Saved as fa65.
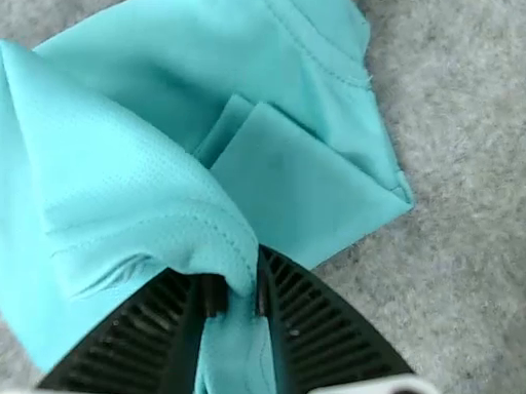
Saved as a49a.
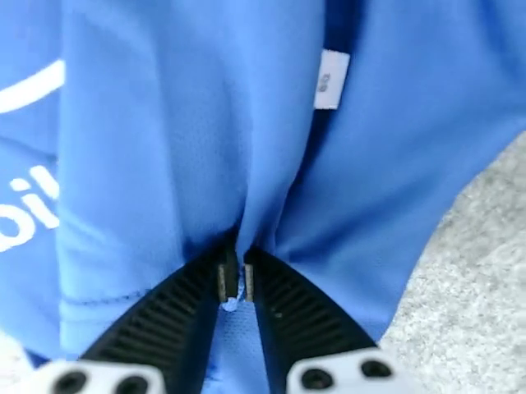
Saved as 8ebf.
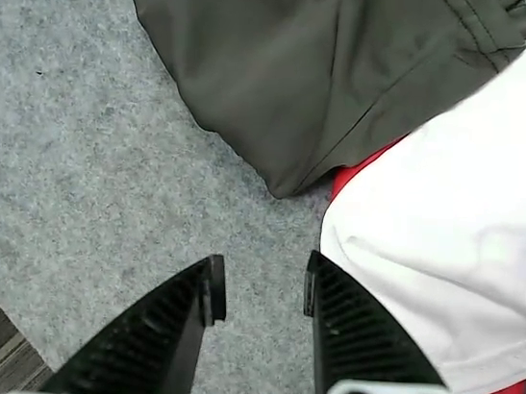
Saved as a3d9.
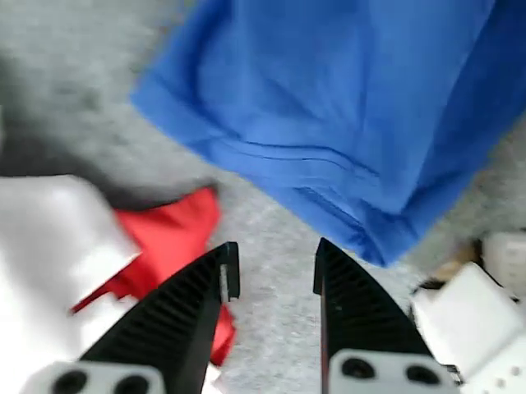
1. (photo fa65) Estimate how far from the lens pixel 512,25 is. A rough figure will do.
21 cm
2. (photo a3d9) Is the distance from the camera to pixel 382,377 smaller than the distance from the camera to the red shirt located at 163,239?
Yes
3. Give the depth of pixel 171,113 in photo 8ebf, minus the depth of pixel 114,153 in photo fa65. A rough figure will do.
13 cm
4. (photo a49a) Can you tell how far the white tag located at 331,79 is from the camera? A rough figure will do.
10 cm
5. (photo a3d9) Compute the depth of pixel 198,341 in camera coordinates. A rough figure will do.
9 cm
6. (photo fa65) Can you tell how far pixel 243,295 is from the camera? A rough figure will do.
13 cm
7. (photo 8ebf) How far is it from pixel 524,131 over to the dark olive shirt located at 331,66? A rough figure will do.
10 cm
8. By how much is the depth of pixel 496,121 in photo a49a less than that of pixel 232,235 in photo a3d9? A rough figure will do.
11 cm
